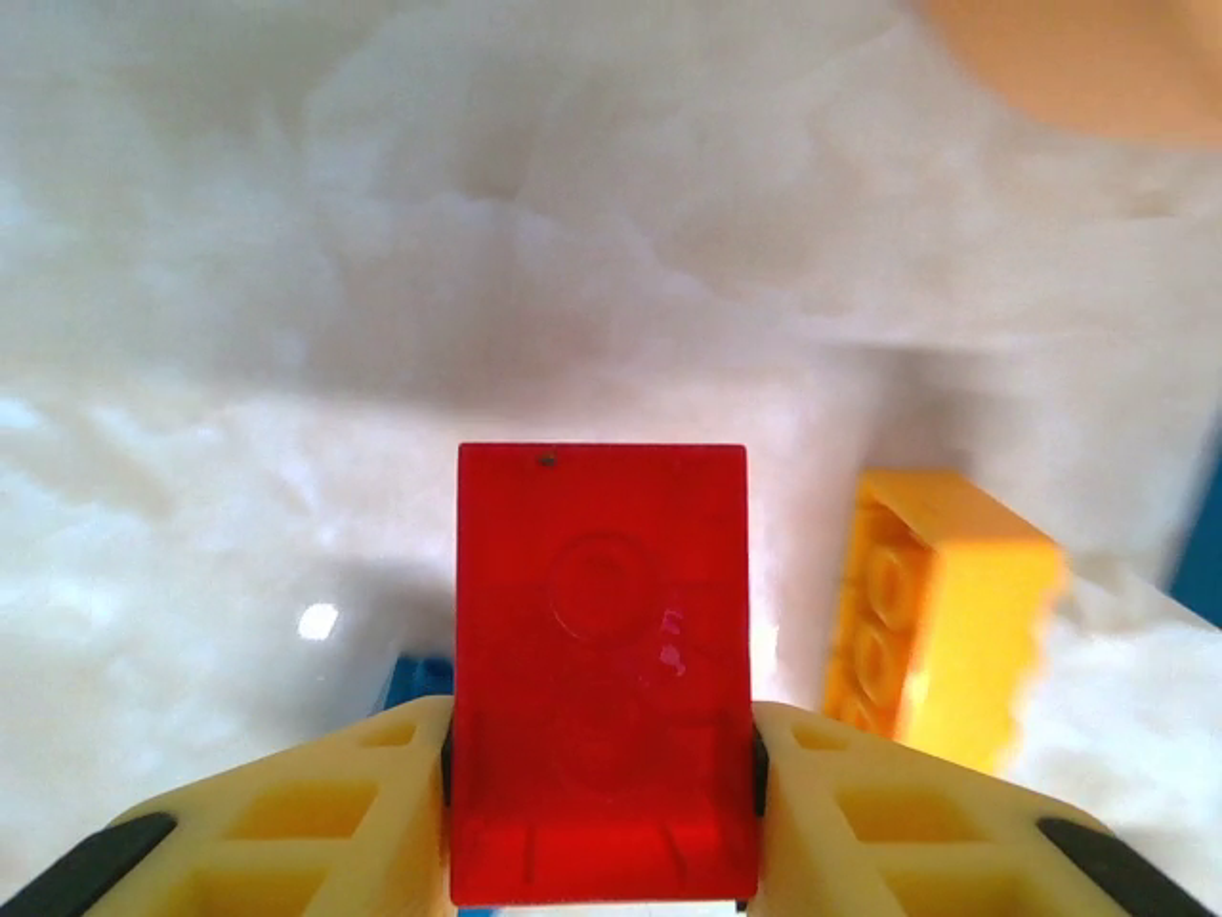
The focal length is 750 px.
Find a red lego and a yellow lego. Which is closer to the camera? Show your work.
Red lego: at (600, 669), depth ≈ 8.1 cm
Yellow lego: at (936, 619), depth ≈ 11.4 cm
Compare the depths: 8.1 < 11.4
Closer: red lego
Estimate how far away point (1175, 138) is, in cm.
12.1
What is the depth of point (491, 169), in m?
0.116
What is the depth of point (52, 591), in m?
0.135
